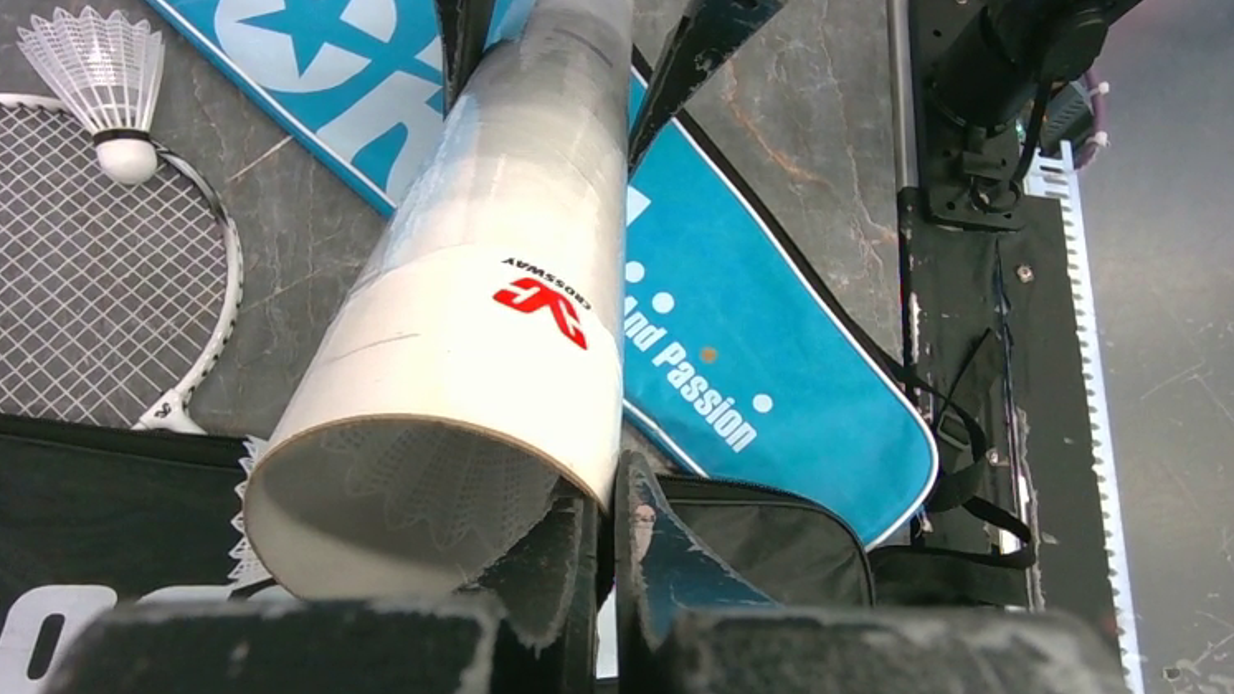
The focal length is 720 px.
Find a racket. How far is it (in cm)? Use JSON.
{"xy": [73, 270], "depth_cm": 37.5}
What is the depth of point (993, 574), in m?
0.346
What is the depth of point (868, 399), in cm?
37.8
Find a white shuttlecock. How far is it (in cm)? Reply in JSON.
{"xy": [93, 55], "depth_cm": 35.9}
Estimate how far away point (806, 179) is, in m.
0.465
